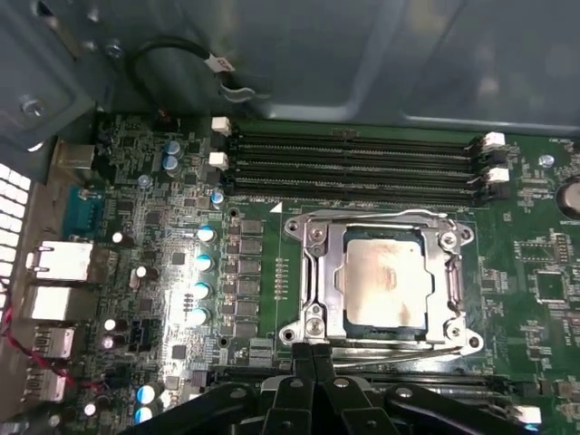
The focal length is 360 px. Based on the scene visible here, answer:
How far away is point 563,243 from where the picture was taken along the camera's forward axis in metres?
0.196

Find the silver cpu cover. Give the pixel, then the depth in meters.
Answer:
(333, 271), 0.182 meters

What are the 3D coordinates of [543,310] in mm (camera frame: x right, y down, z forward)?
(134, 47, 187)

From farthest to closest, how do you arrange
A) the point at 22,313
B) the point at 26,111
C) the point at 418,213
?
the point at 418,213
the point at 22,313
the point at 26,111

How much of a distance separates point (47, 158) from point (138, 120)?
0.183 feet

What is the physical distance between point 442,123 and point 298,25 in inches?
4.17

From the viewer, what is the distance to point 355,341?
0.175 m

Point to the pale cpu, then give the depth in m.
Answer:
(385, 276), 0.180 m

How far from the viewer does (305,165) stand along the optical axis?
7.88 inches

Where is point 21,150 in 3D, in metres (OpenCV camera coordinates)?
(-0.112, -0.030, 0.149)

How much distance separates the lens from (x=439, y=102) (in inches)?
7.44

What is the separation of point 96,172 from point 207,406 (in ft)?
0.427

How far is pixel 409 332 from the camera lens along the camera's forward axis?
17.7 cm

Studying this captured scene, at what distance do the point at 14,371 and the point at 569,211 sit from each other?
0.926 feet

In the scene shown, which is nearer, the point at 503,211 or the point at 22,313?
the point at 22,313

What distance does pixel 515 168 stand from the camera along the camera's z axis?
0.676 feet

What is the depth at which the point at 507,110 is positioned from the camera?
0.634 feet

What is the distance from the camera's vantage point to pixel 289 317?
181 millimetres

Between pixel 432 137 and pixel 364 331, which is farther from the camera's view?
pixel 432 137
